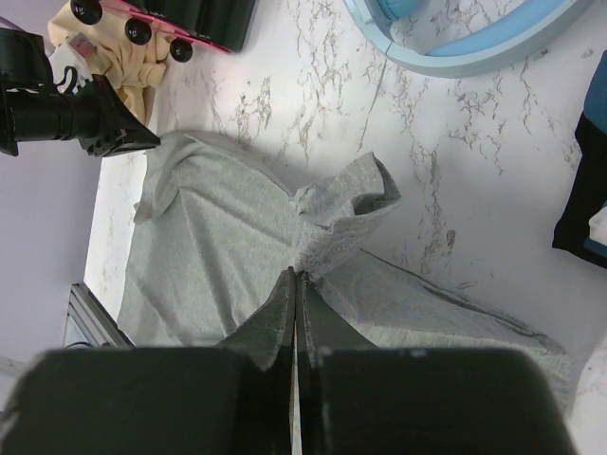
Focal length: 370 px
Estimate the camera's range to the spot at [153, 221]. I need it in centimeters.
60.9 cm

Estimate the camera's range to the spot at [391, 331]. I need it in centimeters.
30.0 cm

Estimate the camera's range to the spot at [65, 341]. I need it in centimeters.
87.8 cm

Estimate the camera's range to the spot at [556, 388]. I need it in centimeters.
25.2 cm

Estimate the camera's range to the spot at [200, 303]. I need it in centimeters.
51.9 cm

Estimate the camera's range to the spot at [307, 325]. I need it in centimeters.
9.1 cm

